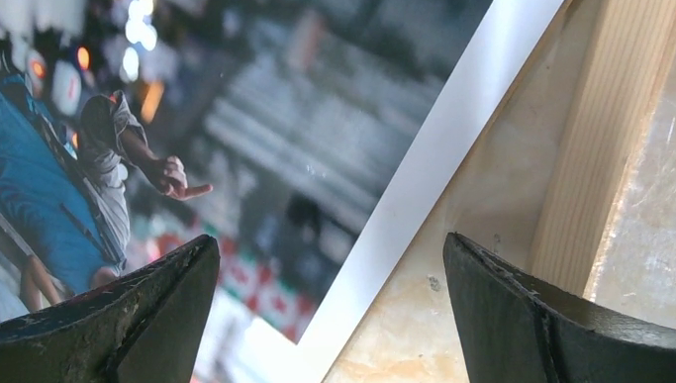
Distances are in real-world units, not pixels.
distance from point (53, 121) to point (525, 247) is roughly 9.0 inches
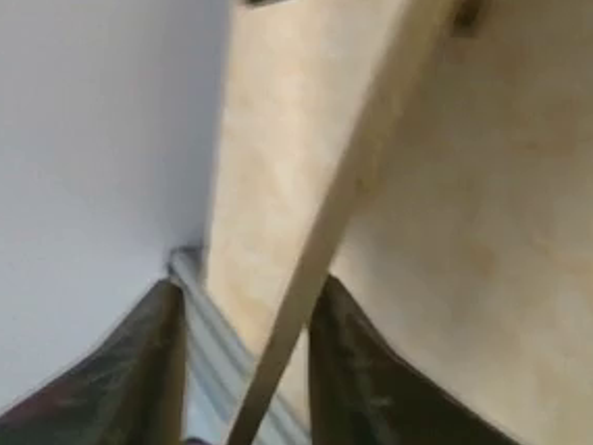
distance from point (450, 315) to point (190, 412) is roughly 12.9 inches
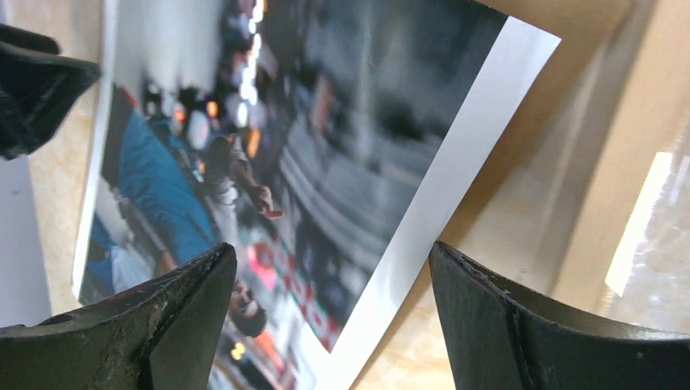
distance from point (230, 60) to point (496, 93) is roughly 6.0 inches
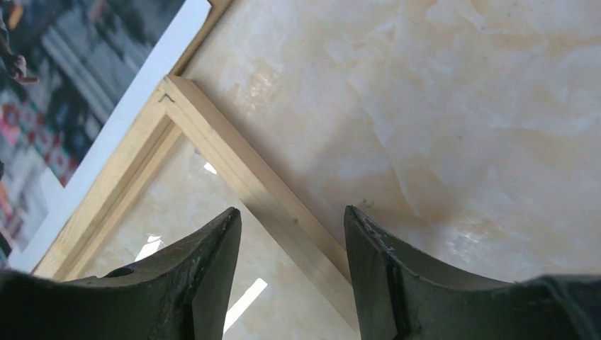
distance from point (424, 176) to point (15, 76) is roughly 11.1 inches
